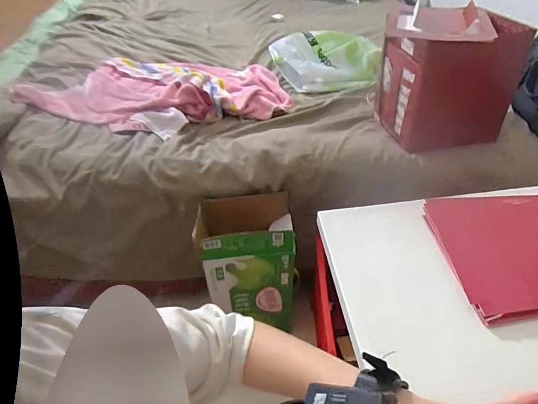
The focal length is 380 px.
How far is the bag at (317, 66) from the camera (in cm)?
108.8
